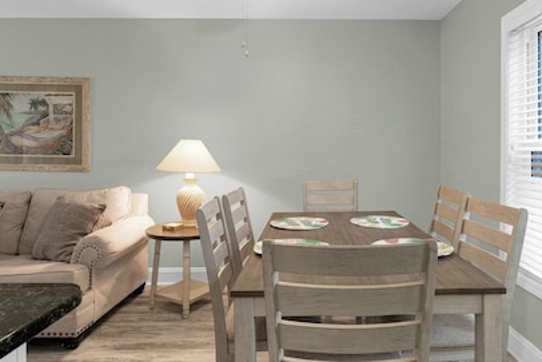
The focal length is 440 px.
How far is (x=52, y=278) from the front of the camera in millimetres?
2899

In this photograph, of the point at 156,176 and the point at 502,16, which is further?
the point at 156,176

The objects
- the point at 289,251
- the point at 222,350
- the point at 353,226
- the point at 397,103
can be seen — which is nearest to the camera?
the point at 289,251

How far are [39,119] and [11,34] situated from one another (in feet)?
2.59

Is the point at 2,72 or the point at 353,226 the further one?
the point at 2,72

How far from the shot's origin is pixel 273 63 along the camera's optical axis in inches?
155

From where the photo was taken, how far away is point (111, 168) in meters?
4.10

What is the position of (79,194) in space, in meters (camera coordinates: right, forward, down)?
(-1.51, 3.69, 0.10)

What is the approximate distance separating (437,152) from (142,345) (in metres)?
2.82

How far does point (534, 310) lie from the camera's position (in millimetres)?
2345

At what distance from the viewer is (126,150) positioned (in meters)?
4.08

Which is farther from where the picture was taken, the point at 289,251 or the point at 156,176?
the point at 156,176

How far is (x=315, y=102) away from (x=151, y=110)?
4.83 feet

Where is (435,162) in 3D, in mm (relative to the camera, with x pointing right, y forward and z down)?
(1516, 3886, -171)

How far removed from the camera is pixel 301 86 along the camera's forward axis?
392 cm

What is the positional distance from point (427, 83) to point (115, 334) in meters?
3.19

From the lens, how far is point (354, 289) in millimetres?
1134

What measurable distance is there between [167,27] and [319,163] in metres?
1.82

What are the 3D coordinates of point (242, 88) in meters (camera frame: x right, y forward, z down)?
(-0.25, 3.97, -0.83)

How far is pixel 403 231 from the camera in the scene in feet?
7.26

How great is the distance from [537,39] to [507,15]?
0.87ft

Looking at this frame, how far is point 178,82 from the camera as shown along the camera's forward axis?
4012mm

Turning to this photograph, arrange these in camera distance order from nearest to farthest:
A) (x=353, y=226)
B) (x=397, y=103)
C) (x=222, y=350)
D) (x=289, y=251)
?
1. (x=289, y=251)
2. (x=222, y=350)
3. (x=353, y=226)
4. (x=397, y=103)
